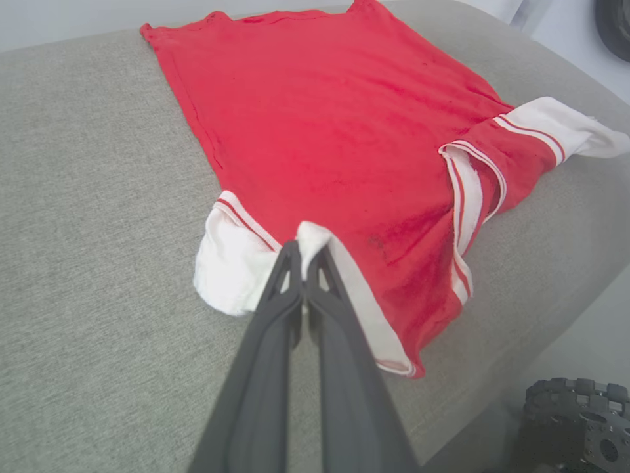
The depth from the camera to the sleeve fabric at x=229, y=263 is 19 centimetres.
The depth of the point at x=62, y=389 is 16 centimetres.
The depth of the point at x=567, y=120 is 29 centimetres.
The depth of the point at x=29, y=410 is 16 centimetres.
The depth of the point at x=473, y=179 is 26 centimetres.
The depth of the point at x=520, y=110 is 30 centimetres.
